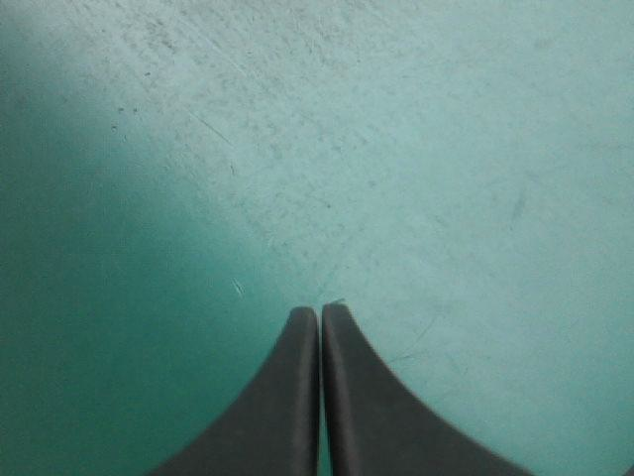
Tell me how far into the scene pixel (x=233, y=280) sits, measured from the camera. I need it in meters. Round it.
I'd say 0.25 m.

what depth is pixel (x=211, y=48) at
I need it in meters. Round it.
It's 0.32 m away.

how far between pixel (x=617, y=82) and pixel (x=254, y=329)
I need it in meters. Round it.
That's roughly 0.22 m.

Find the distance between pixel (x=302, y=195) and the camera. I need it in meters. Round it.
I'd estimate 0.26 m.

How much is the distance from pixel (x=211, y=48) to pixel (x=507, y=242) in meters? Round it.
Close to 0.22 m.

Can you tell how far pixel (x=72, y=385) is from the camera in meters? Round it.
It's 0.25 m away.

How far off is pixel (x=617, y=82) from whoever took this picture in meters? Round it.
I'd estimate 0.25 m.

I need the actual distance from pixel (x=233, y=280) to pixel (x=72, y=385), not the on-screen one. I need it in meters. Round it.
Roughly 0.09 m in a straight line.

